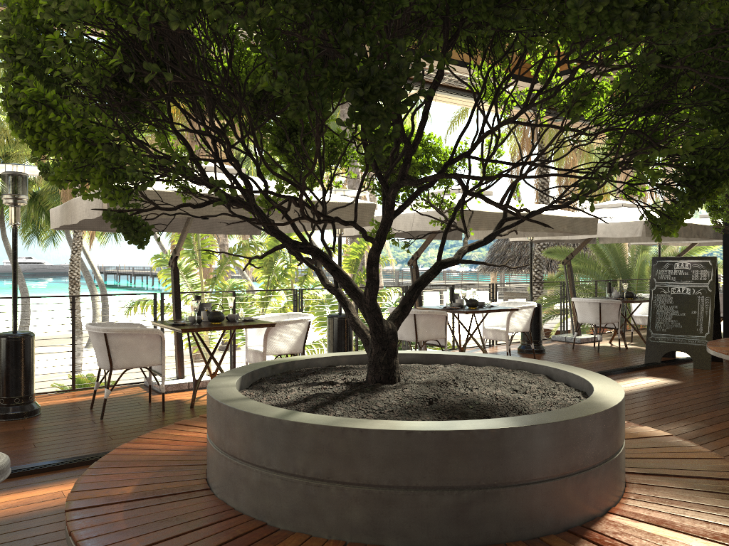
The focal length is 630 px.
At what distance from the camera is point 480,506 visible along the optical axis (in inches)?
70.1

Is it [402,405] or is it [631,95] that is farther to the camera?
[631,95]

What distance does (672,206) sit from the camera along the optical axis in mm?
1878

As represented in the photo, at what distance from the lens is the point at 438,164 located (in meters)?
3.74

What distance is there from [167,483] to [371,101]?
65.3 inches

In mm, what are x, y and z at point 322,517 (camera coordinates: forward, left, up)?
(1831, 123, -744)

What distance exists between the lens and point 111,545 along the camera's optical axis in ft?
5.80

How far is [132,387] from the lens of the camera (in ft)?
21.9

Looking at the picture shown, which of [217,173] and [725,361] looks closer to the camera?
[217,173]

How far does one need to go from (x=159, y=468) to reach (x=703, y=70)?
96.3 inches

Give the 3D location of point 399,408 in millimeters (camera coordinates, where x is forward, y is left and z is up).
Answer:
(2127, -116, -498)

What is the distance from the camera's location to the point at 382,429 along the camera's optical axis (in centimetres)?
178

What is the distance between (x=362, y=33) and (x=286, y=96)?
0.66 feet

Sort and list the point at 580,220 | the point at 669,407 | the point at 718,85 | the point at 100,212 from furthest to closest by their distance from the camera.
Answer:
the point at 580,220, the point at 669,407, the point at 100,212, the point at 718,85

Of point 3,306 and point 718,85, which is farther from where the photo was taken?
point 3,306

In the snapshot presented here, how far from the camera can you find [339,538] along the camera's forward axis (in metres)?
1.81

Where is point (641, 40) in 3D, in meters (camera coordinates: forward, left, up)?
(1.37, -0.60, 0.48)

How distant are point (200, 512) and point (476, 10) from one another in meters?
1.68

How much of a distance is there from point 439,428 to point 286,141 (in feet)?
7.35

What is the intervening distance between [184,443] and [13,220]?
3650 millimetres

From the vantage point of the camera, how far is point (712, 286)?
792 centimetres

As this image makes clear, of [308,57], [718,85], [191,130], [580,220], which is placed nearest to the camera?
[718,85]

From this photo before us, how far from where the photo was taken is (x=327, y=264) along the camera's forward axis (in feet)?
8.38
